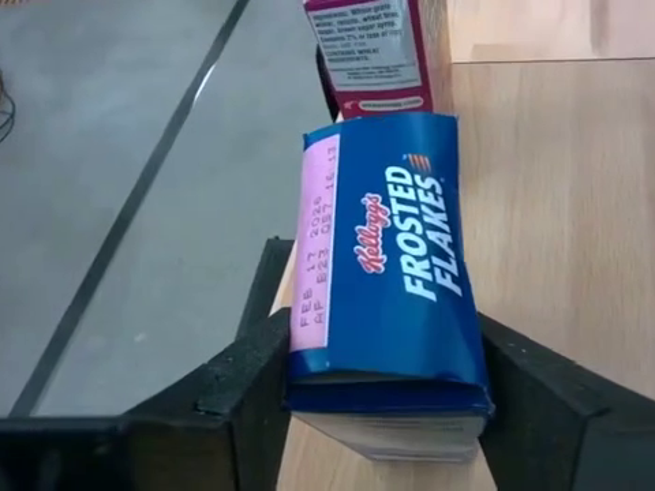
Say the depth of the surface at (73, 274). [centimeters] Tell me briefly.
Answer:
Close to 151.2 cm.
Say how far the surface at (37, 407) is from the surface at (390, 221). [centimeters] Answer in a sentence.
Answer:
I get 154.4 cm.
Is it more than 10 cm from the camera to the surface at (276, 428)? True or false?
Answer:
false
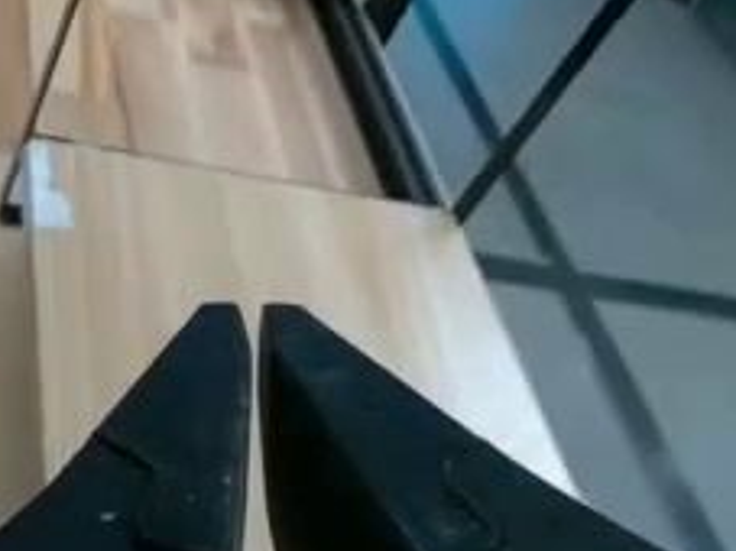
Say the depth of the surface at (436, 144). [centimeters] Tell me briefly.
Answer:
Close to 236.8 cm.
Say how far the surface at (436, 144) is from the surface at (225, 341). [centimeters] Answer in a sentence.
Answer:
I get 229.9 cm.
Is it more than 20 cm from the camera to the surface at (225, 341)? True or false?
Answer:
false
